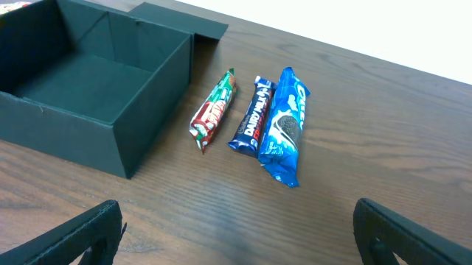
The wider of the Oreo packet at x=284, y=127 and the green-and-red packet at x=207, y=117 in real life is the Oreo packet.
compared to the Oreo packet at x=284, y=127, the green-and-red packet at x=207, y=117 is more to the left in this shot.
